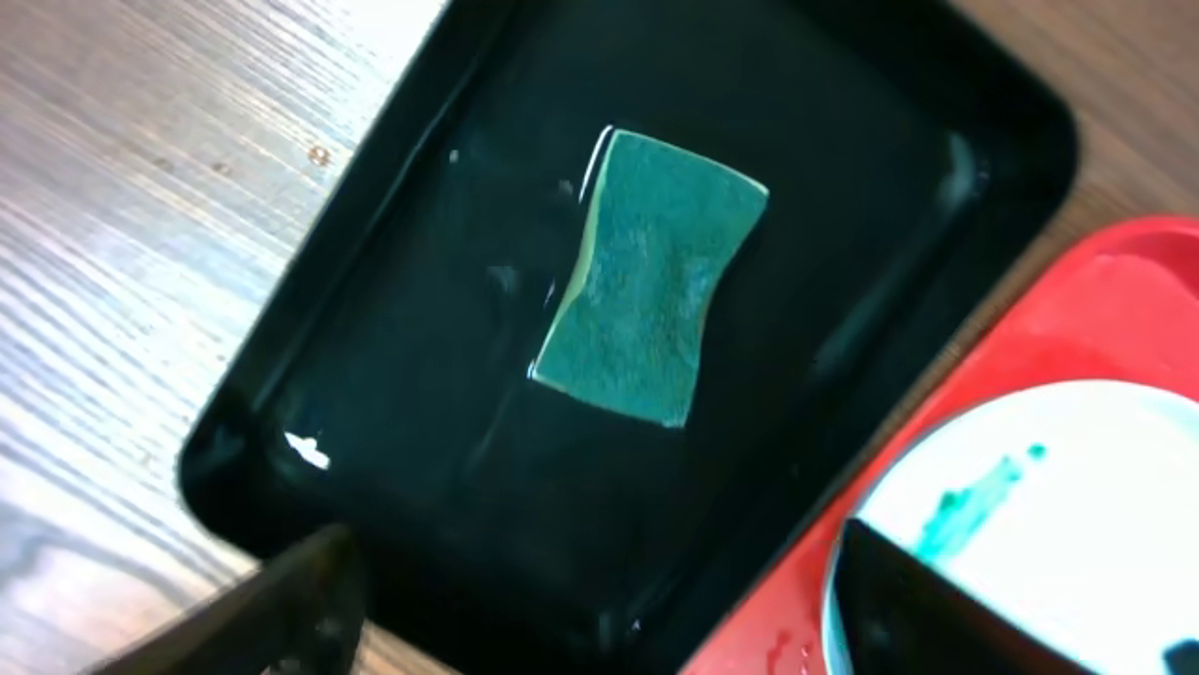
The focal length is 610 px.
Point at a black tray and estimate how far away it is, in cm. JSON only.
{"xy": [572, 527], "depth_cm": 24.7}
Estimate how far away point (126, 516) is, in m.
0.24
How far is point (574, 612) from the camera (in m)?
0.26
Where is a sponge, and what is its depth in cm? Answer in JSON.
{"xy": [677, 207], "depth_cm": 19.5}
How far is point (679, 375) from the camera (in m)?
0.21
